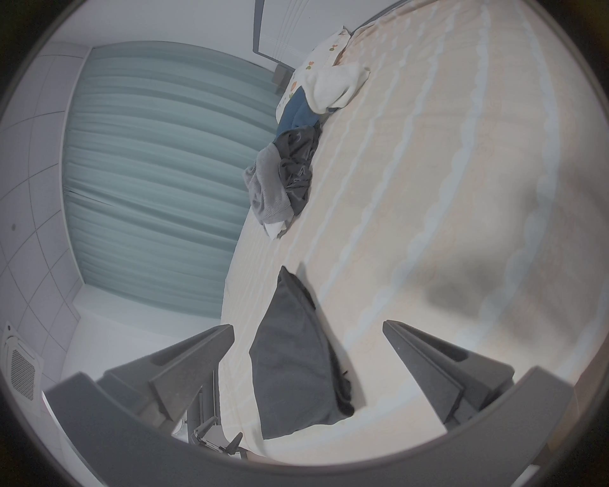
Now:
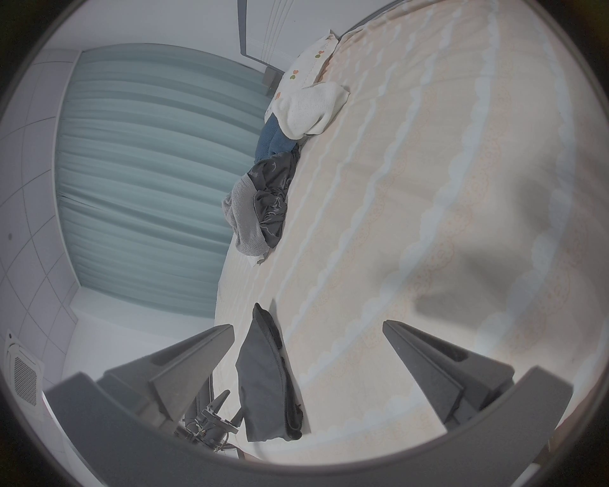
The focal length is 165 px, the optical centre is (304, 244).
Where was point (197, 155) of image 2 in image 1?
[207, 151]
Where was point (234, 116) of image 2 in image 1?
[245, 112]
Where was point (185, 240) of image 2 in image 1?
[192, 236]
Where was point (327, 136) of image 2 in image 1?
[353, 106]
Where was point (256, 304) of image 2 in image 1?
[283, 268]
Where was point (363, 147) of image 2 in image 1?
[393, 103]
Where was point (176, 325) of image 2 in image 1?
[180, 325]
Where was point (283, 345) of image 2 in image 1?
[317, 307]
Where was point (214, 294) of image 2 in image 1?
[221, 292]
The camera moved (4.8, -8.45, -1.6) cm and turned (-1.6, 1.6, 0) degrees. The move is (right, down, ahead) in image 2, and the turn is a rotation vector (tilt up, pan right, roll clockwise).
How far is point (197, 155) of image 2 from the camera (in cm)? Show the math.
Match in image 1: (207, 151)
Lens distortion: too large to triangulate
Depth ≈ 119.1 cm
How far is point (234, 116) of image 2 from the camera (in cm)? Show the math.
Match in image 1: (245, 112)
Lens distortion: too large to triangulate
Depth ≈ 111.2 cm
